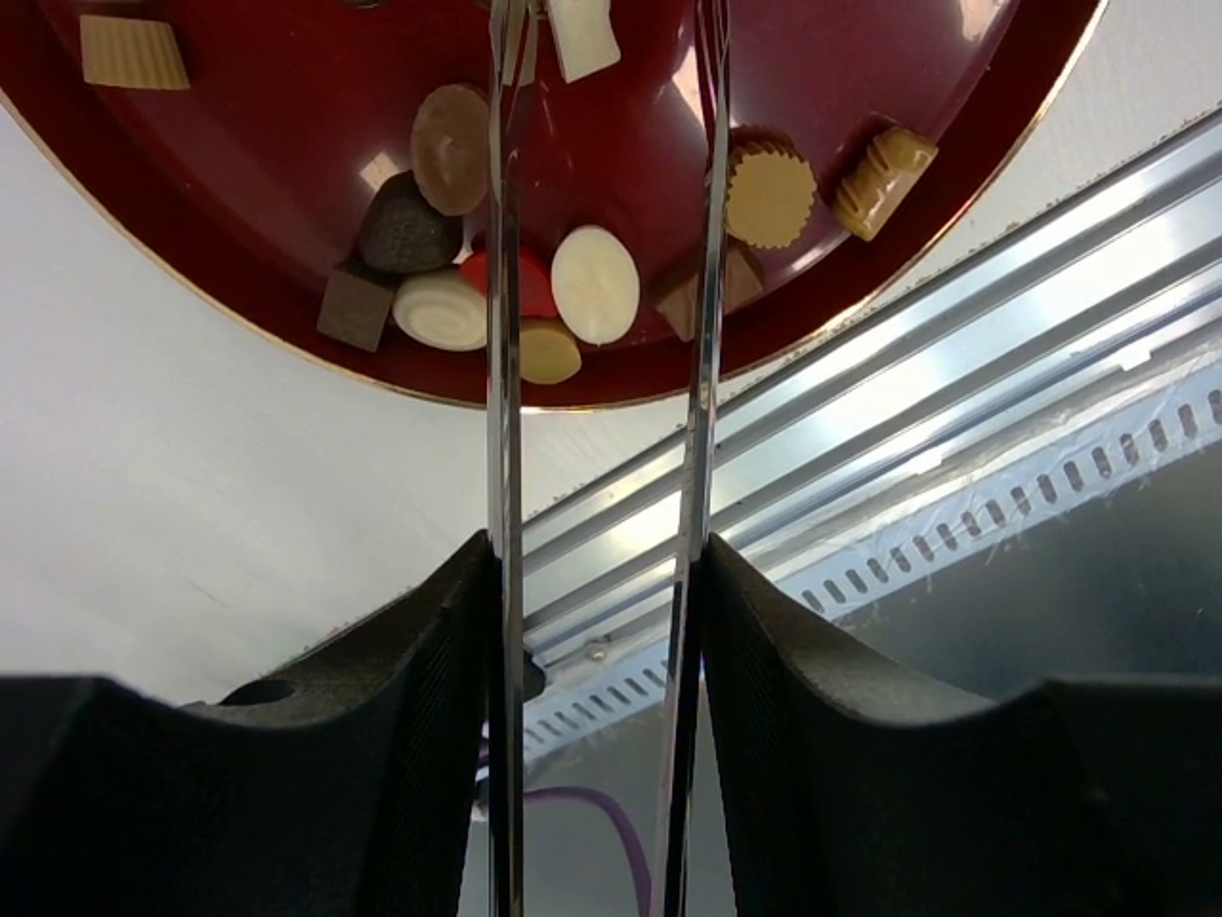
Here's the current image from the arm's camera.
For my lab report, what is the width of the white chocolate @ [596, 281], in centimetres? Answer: 2.7 cm
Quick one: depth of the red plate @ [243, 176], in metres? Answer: 0.233 m
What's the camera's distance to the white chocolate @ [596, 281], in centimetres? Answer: 23.7 cm
